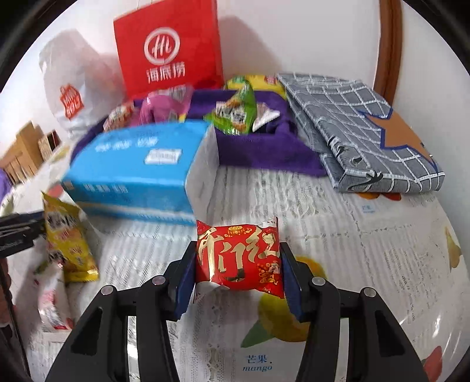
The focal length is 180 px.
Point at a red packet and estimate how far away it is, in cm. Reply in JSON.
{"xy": [240, 257], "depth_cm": 9.5}
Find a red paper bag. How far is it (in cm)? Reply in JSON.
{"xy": [185, 57], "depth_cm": 26.7}
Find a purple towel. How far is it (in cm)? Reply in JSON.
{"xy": [275, 147], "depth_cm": 17.6}
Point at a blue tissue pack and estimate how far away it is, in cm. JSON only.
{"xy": [157, 171], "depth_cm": 11.0}
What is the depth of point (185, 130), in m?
0.141
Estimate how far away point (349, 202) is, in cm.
16.1
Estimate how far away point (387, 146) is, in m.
0.207
